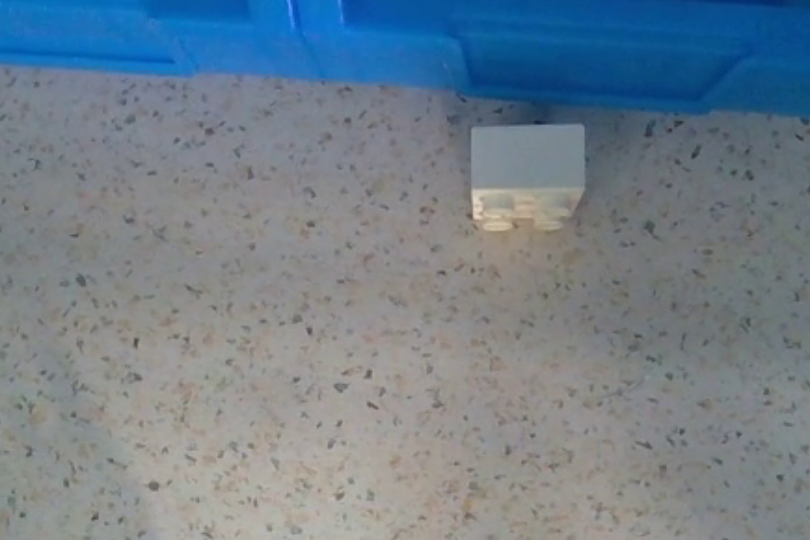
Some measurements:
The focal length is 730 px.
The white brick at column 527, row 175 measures 3.1 centimetres across.
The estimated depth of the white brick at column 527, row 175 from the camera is 20.3 centimetres.
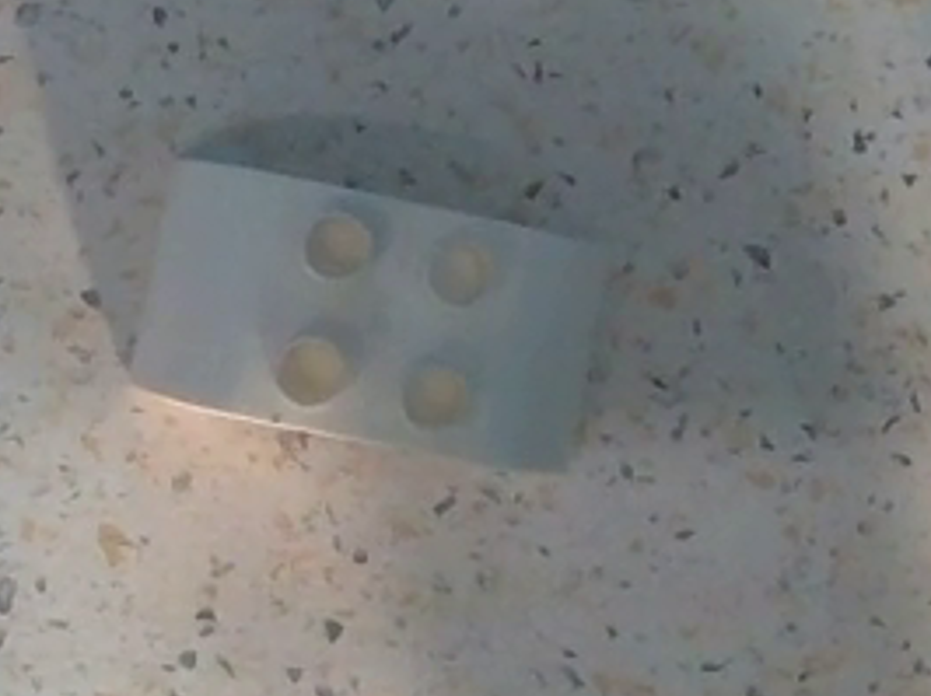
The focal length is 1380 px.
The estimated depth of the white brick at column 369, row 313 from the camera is 17.4 centimetres.
